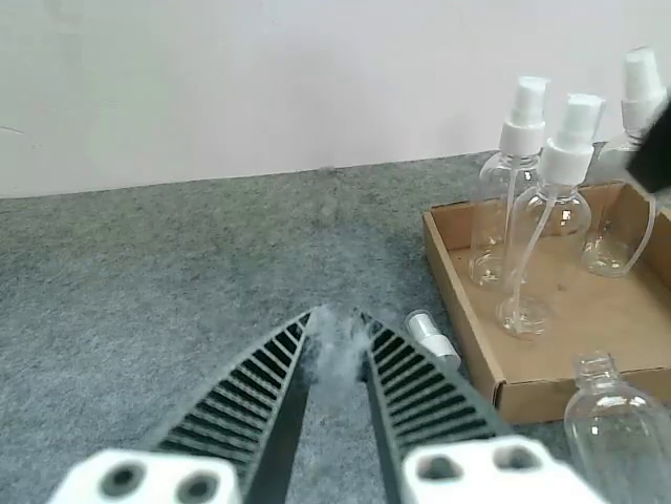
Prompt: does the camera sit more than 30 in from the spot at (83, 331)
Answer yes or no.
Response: No

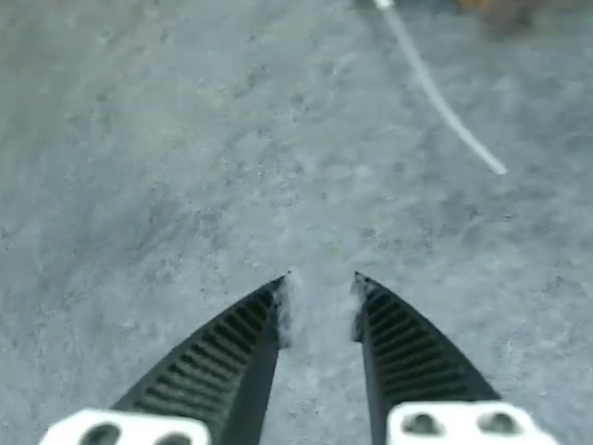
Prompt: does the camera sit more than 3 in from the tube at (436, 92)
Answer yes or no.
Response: Yes

